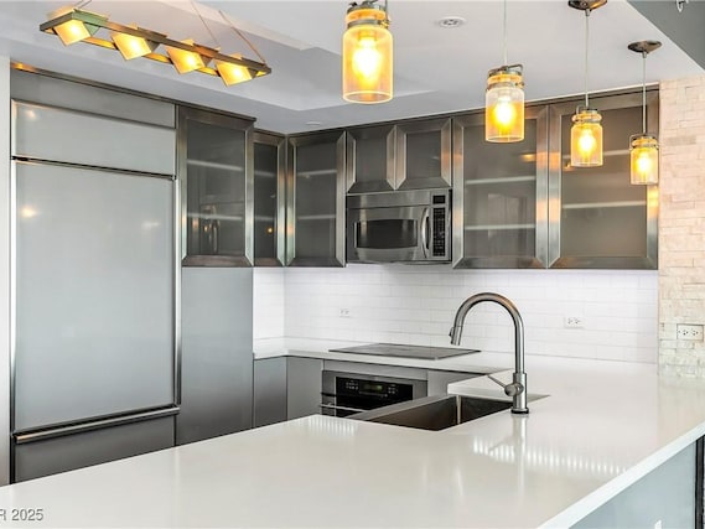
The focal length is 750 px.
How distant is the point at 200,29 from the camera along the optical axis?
3466 millimetres

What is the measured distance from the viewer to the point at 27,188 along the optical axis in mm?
3432

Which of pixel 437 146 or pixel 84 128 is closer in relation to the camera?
pixel 84 128

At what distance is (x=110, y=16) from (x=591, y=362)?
3020 mm

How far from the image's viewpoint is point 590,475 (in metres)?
1.81

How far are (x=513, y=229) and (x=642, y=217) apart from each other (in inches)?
28.5

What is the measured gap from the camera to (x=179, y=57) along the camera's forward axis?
2631 millimetres

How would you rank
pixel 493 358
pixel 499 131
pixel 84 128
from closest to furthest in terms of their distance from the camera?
pixel 499 131, pixel 84 128, pixel 493 358

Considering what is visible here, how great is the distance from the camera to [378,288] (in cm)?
523

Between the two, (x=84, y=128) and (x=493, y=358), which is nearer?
(x=84, y=128)

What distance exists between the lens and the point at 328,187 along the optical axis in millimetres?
5067

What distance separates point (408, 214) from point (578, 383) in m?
1.68

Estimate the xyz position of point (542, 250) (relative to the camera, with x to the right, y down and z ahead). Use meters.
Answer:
(1.04, -0.08, 4.11)

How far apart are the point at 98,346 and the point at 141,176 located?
0.90 meters

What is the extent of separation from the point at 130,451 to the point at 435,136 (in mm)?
2480

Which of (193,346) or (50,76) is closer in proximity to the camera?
(50,76)

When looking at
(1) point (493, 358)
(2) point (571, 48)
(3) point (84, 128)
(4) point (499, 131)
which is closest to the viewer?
(4) point (499, 131)

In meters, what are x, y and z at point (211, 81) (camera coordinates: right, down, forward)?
(-0.73, -0.95, 3.93)

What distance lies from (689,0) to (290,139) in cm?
280

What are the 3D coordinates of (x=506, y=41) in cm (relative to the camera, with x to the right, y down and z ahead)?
(59, -86, 288)

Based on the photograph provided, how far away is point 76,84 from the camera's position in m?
3.63

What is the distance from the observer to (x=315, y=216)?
202 inches

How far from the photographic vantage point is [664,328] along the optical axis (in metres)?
3.64
